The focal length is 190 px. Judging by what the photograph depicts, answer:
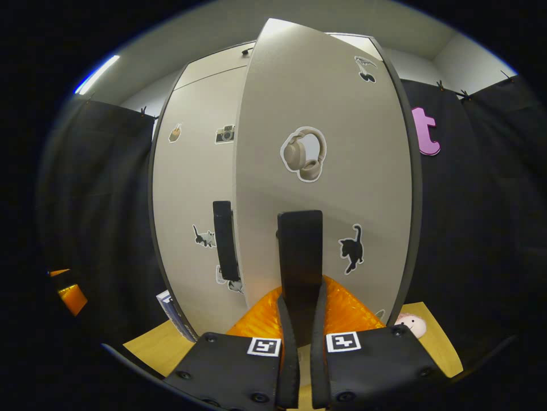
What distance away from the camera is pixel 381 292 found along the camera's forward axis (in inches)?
4.91

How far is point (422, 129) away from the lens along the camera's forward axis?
286 millimetres

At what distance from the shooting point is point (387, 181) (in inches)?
4.74

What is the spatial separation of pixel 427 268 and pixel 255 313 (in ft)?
1.392

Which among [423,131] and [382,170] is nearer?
[382,170]

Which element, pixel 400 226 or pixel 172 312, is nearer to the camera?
pixel 400 226

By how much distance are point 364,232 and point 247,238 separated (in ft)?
0.275

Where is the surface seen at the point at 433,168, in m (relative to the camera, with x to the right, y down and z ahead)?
(0.354, -0.100, 0.283)

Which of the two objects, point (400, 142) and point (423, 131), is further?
point (423, 131)

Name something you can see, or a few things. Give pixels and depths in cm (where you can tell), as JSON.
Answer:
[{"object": "cat sticker", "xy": [351, 248], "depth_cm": 12.0}, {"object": "headphone sticker", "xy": [303, 153]}]

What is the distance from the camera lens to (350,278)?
0.395 ft

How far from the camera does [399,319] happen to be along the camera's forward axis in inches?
6.90

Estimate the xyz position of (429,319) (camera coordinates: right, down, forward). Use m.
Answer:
(0.272, 0.239, 0.171)

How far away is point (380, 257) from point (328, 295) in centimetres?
6.4

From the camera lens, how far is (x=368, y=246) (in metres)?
0.122

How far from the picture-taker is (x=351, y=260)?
4.74 inches

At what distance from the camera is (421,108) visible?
0.282 metres

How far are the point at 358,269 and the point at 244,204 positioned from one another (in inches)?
3.99
